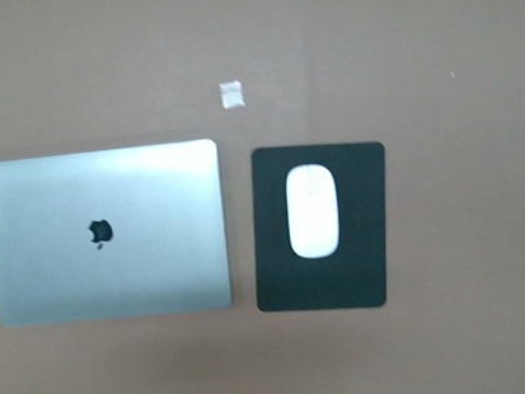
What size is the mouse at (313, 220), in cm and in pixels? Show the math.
True span ≈ 11.8 cm
Edges: (309, 164), (316, 259)
Apparent span = √((316 - 309)² + (259 - 164)²) = 95 px
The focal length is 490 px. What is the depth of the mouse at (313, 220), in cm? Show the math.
Depth = focal length × true span / apparent span = 490 × 11.8 / 95 = 60.9 cm
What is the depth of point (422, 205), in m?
0.603
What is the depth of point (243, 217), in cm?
61.5
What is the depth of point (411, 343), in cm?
62.3
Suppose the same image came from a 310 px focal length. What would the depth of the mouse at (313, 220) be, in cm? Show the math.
Depth = focal length × true span / apparent span = 310 × 11.8 / 95 = 38.5 cm
